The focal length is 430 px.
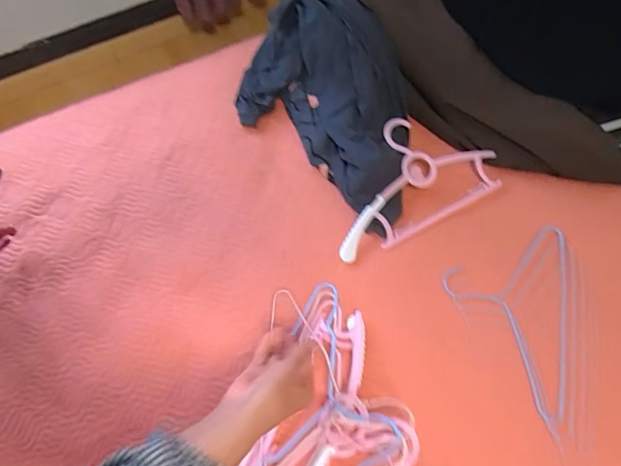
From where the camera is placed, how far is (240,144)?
724 millimetres

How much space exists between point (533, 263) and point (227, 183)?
0.484 meters

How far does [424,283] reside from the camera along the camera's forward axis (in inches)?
24.08

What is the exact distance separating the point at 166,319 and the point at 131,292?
0.071m

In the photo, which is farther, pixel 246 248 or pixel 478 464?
pixel 246 248

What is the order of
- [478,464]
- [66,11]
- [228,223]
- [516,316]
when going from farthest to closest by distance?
[66,11], [228,223], [516,316], [478,464]

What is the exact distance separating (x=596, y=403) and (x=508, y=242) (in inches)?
9.48

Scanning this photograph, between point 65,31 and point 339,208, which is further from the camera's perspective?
point 65,31

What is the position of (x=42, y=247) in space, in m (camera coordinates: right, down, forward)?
(-0.404, 0.022, 0.651)

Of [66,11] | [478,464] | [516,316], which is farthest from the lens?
[66,11]

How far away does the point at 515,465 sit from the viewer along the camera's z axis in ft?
1.758

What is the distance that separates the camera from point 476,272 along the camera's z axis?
24.29 inches

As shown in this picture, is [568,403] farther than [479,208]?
No

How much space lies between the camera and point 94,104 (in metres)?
0.768

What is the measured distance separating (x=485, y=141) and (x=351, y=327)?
36.8 centimetres

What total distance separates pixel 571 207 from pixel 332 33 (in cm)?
47.0

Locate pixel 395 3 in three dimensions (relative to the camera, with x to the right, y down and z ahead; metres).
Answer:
(0.188, -0.508, 0.948)

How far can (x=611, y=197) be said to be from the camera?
676mm

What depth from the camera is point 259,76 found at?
763 millimetres

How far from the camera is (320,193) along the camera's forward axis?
66.8 centimetres

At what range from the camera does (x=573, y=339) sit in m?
0.588

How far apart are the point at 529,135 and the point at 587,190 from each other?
5.03 inches

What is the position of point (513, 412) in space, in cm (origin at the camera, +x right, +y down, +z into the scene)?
(26.7, 23.6, 55.7)
